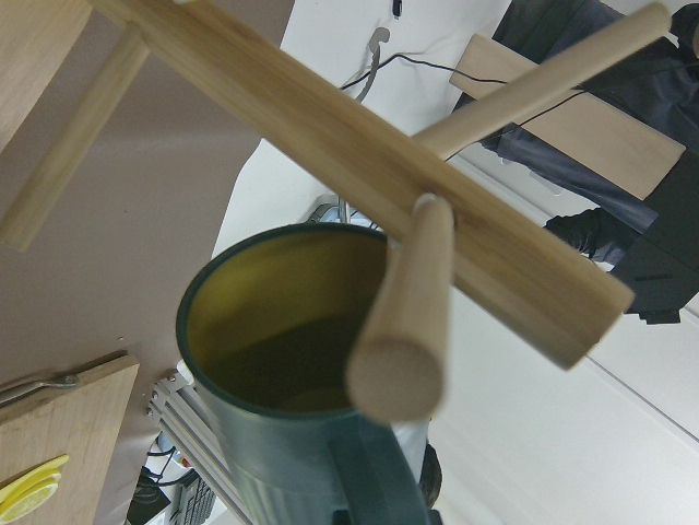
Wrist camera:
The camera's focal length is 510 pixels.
**Question:** What's nearer the camera in this picture, the peg at (404, 317) or the post at (360, 165)?
**Answer:** The peg.

**Question:** Distance from camera to pixel (654, 451): does it exceed 100 centimetres? Reply YES or NO.
**Answer:** YES.

**Question:** Give the depth of pixel (398, 352) relative to the camera.
**Answer:** About 7.0 centimetres from the camera.

**Question:** i need the depth for pixel (105, 503)
**Answer:** Roughly 69.3 centimetres.

**Question:** Give me the depth of pixel (637, 490).
**Answer:** It's about 224.6 centimetres away.

**Question:** Give the 3D distance separating the peg at (404, 317) and the post at (360, 165).
**Answer:** Roughly 7.6 centimetres.

**Question:** How far back from the lens is pixel (473, 184)?
**Answer:** It's about 13.5 centimetres away.

